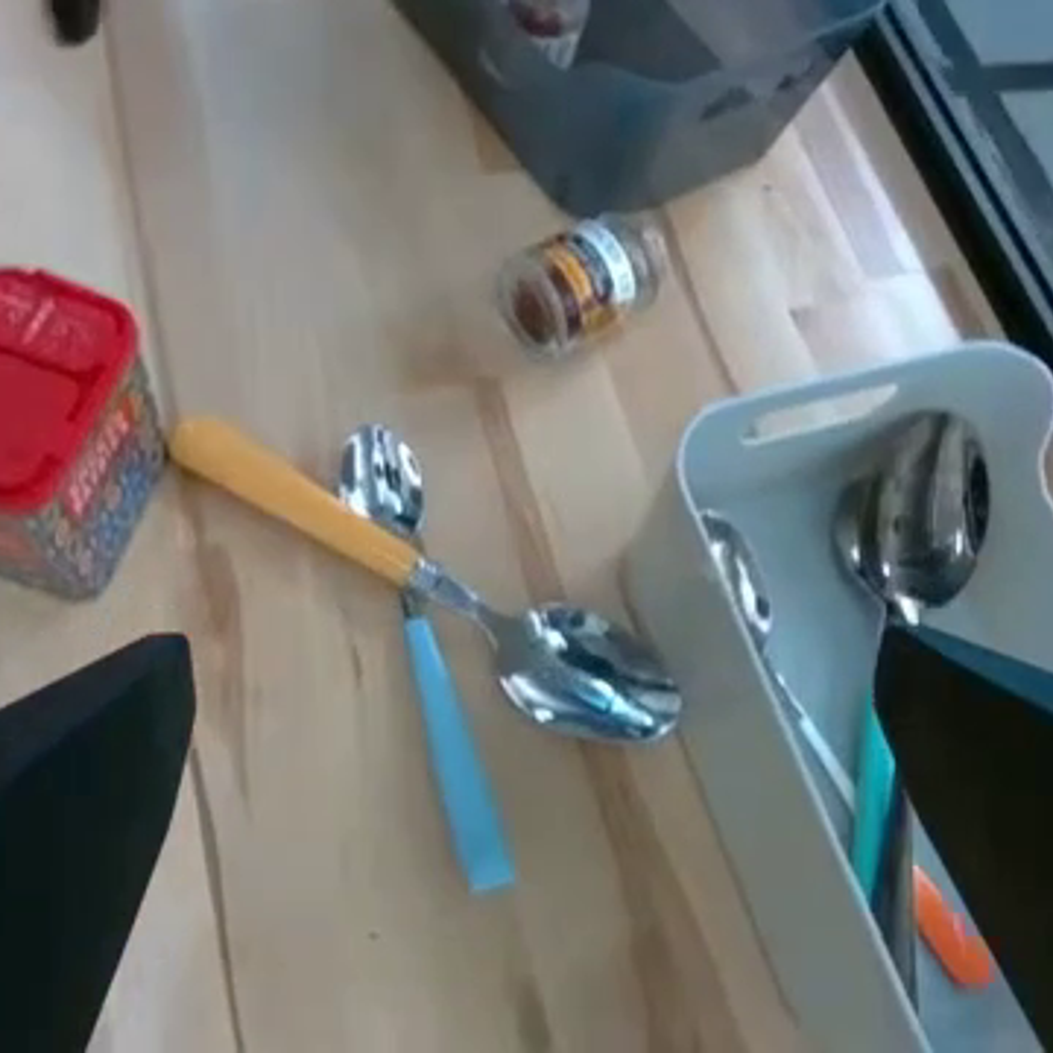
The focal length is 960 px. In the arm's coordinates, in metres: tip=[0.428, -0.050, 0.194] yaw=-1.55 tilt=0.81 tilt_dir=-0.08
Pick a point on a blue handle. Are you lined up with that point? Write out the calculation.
Blue handle: pixel (469, 805)
Spot straight below the gripper: (439, 866)
Offset right in the picture ≈ 0.007 m
Offset up in the picture ≈ 0.017 m
Picture right, in the arm's axes = (cos(yaw), sin(yaw)) = (cos(-1.55), sin(-1.55)) = (0.021, -1.000)
Picture up, in the arm's axes = (-sin(yaw), cos(yaw)) = (1.000, 0.021)
Move = offset right * picture right + offset up * picture up = 0.007 * (0.021, -1.000) + 0.017 * (1.000, 0.021) = (0.017, -0.007) m
New position = tip + move = (0.428, -0.050) + (0.017, -0.007) = (0.445, -0.057) m
Distance to move = sqrt(0.017^2 + (-0.007)^2) = 0.018 m
Lined up (within 0.02 m)? 0.018 < 0.02, so yes
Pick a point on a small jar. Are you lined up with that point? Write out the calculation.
Small jar: pixel (580, 279)
Spot straight below the gripper: (439, 866)
Offset right in the picture ≈ 0.044 m
Offset up in the picture ≈ 0.193 m
Picture right, in the arm's axes = (cos(yaw), sin(yaw)) = (cos(-1.55), sin(-1.55)) = (0.021, -1.000)
Picture up, in the arm's axes = (-sin(yaw), cos(yaw)) = (1.000, 0.021)
Move = offset right * picture right + offset up * picture up = 0.044 * (0.021, -1.000) + 0.193 * (1.000, 0.021) = (0.194, -0.040) m
New position = tip + move = (0.428, -0.050) + (0.194, -0.040) = (0.622, -0.090) m
Distance to move = sqrt(0.194^2 + (-0.040)^2) = 0.198 m
Lined up (within 0.02 m)? 0.198 >= 0.02, so no
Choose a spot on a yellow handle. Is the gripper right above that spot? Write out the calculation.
Yellow handle: pixel (217, 451)
Spot straight below the gripper: (439, 866)
Offset right in the picture ≈ -0.078 m
Offset up in the picture ≈ 0.129 m
Picture right, in the arm's axes = (cos(yaw), sin(yaw)) = (cos(-1.55), sin(-1.55)) = (0.021, -1.000)
Picture up, in the arm's axes = (-sin(yaw), cos(yaw)) = (1.000, 0.021)
Move = offset right * picture right + offset up * picture up = -0.078 * (0.021, -1.000) + 0.129 * (1.000, 0.021) = (0.127, 0.081) m
New position = tip + move = (0.428, -0.050) + (0.127, 0.081) = (0.555, 0.031) m
Distance to move = sqrt(0.127^2 + 0.081^2) = 0.151 m
Lined up (within 0.02 m)? 0.151 >= 0.02, so no
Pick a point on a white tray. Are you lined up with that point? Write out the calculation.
White tray: pixel (1031, 612)
Spot straight below the gripper: (439, 866)
Offset right in the picture ≈ 0.200 m
Offset up in the picture ≈ 0.081 m
Picture right, in the arm's axes = (cos(yaw), sin(yaw)) = (cos(-1.55), sin(-1.55)) = (0.021, -1.000)
Picture up, in the arm's axes = (-sin(yaw), cos(yaw)) = (1.000, 0.021)
Move = offset right * picture right + offset up * picture up = 0.200 * (0.021, -1.000) + 0.081 * (1.000, 0.021) = (0.085, -0.198) m
New position = tip + move = (0.428, -0.050) + (0.085, -0.198) = (0.513, -0.248) m
Distance to move = sqrt(0.085^2 + (-0.198)^2) = 0.215 m
Lined up (within 0.02 m)? 0.215 >= 0.02, so no
